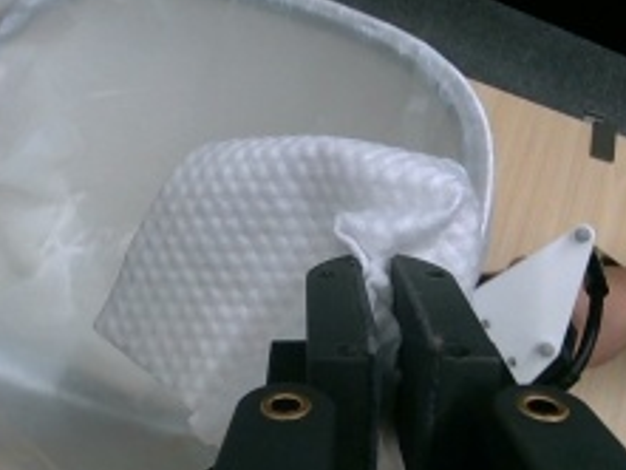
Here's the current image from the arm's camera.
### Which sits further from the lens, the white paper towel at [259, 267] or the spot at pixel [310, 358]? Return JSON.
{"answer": "white paper towel at [259, 267]"}

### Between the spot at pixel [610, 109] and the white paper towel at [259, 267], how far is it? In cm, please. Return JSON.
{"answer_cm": 148.6}

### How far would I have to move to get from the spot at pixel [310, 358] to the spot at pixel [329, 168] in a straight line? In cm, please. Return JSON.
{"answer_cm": 7.4}

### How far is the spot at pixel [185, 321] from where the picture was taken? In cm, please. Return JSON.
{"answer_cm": 15.3}

